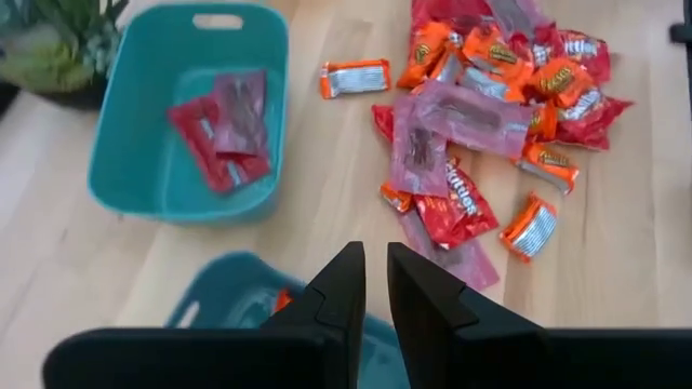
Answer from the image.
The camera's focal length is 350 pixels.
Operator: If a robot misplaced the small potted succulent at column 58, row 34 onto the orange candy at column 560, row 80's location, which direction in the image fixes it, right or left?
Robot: Left
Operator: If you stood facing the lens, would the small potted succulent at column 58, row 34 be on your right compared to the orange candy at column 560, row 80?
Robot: Yes
